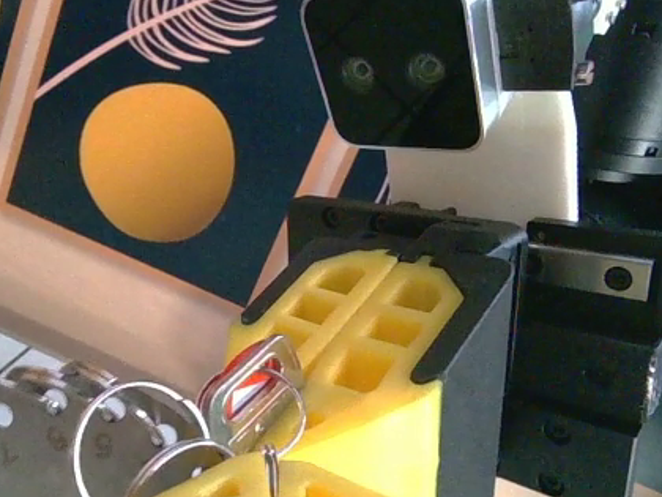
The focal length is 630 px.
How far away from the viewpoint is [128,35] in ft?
2.12

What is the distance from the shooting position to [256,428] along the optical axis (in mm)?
108

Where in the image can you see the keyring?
(131,444)

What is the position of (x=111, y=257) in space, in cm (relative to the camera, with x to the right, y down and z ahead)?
(-25.8, 1.1, 70.8)

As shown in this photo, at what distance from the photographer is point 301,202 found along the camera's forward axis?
0.19m

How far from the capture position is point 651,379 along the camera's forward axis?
0.15 m

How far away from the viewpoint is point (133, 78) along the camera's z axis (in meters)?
0.66

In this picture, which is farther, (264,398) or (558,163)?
(558,163)

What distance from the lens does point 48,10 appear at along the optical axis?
2.097 feet

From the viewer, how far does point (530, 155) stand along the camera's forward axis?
0.16 metres

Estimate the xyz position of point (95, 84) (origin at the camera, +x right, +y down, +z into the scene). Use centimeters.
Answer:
(-25.6, -17.9, 65.9)

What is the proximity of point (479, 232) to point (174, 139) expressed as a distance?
574mm

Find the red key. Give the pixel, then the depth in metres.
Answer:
[252,392], 0.109 metres

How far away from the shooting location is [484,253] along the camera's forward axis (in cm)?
14.4

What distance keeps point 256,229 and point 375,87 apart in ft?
1.81

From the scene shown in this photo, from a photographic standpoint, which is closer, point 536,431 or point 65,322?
point 536,431

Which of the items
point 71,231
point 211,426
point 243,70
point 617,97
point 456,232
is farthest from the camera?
point 71,231

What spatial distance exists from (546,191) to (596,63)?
0.07 metres

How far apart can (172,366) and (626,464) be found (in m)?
0.65
